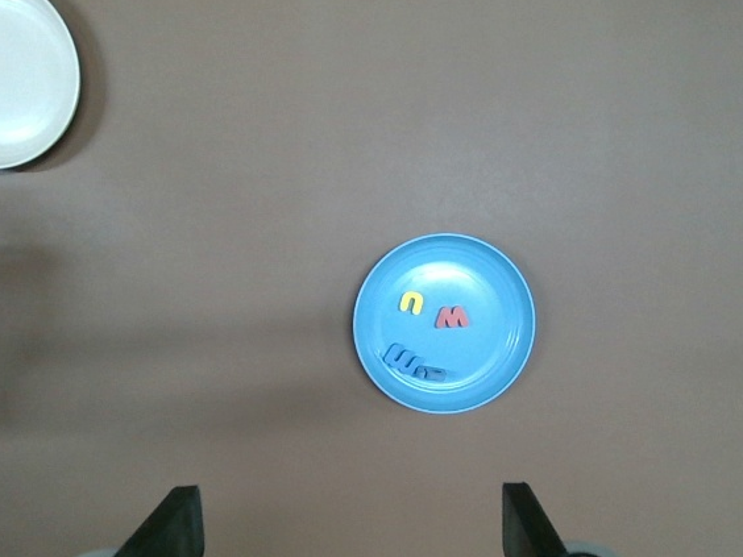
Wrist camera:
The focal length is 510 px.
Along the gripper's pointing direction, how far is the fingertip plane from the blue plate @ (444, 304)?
0.409 m

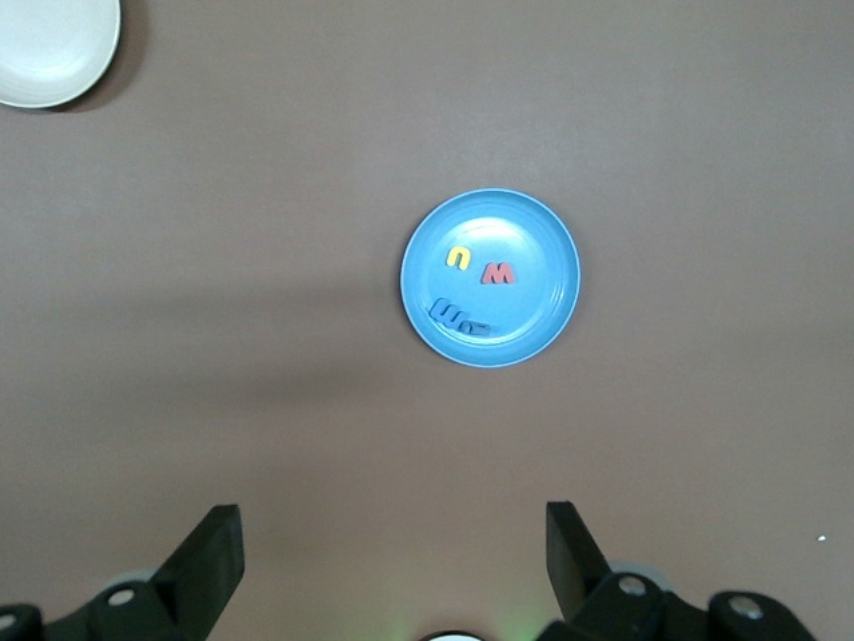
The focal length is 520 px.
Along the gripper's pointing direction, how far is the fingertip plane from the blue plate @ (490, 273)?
0.430 m

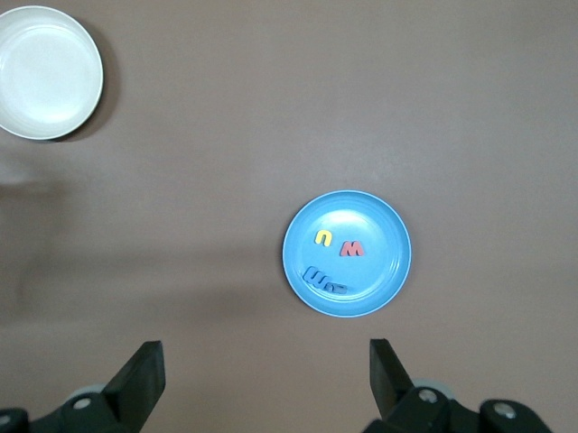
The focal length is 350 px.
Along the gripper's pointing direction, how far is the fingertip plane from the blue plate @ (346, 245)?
0.389 m

